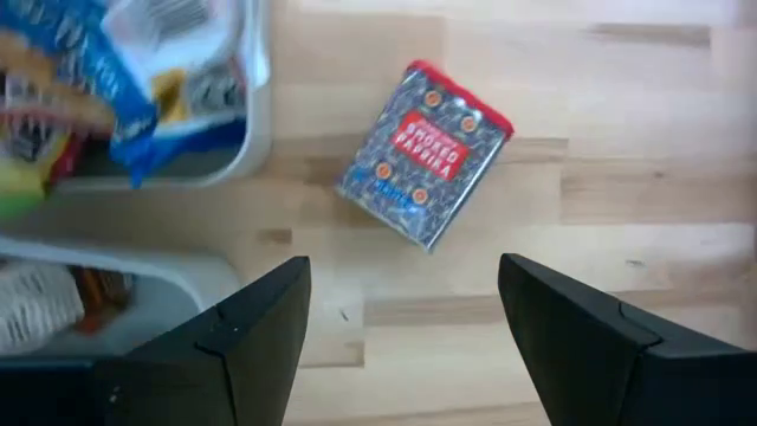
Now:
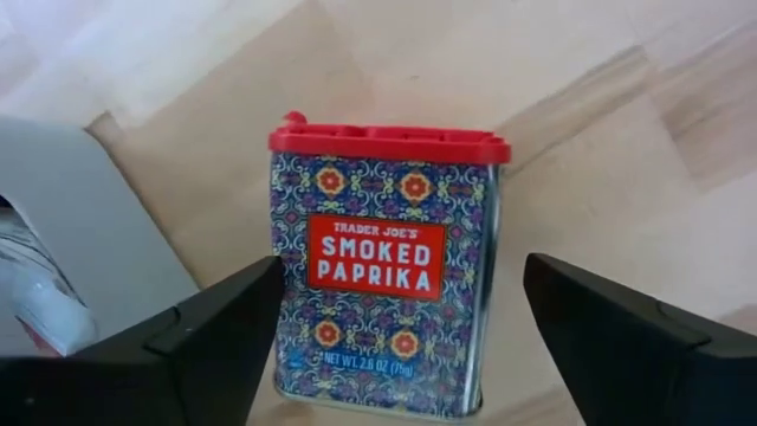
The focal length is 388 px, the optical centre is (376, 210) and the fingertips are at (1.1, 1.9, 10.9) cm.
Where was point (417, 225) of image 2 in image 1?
[458, 142]
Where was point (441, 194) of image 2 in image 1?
[477, 134]
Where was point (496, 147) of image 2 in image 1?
[510, 127]
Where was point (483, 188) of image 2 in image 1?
[495, 141]
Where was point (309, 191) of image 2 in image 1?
[419, 97]
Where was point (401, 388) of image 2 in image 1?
[405, 217]
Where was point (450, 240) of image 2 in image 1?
[469, 157]
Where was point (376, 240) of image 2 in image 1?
[435, 139]
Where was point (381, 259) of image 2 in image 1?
[432, 149]
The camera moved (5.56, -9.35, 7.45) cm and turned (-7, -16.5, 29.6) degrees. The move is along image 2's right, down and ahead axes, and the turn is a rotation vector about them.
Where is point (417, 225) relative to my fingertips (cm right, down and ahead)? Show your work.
Match in image 1: (458, 142)
Lens distortion: small
Without the rotation = (458, 142) rotated by (7, 16.5, -29.6) degrees = (520, 17)
Disparity in y = 17 - 225 = -208 px
Pixels from centre = 17 - 210 = -193 px
Depth = (focal length * move down - pixels from centre * move ahead) / disparity = (388 * (-9.35) - (-193) * 7.45) / (-208) = (-3627.8 - (-1437.85)) / (-208) = -2189.95 / (-208) = 10.5 cm
Right of the camera = (x - centre x) * depth / focal length = (417 - 376) * 10.5 / 388 = 1.1 cm
Down from the camera = (y - centre y) * depth / focal length = (225 - 210) * 10.5 / 388 = 0.4 cm
From the fingertips = (right, down, depth) - fingertips = (1.1, 0.4, 10.5) - (1.1, 1.9, 10.9) = (0.0, -1.5, -0.4) cm
Between the fingers? maybe
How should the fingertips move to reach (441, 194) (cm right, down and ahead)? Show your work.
Match in image 1: (477, 134)
Lens distortion: small
Without the rotation = (477, 134) rotated by (7, 16.5, -29.6) degrees = (536, -4)
Disparity in y = -4 - 194 = -198 px
Pixels from centre = -4 - 210 = -214 px
Depth = (focal length * move down - pixels from centre * move ahead) / disparity = (388 * (-9.35) - (-214) * 7.45) / (-198) = (-3627.8 - (-1594.3)) / (-198) = -2033.5 / (-198) = 10.3 cm
Right of the camera = (x - centre x) * depth / focal length = (441 - 376) * 10.3 / 388 = 1.7 cm
Down from the camera = (y - centre y) * depth / focal length = (194 - 210) * 10.3 / 388 = -0.4 cm
From the fingertips = (right, down, depth) - fingertips = (1.7, -0.4, 10.3) - (1.1, 1.9, 10.9) = (0.6, -2.3, -0.6) cm
Between the fingers? no
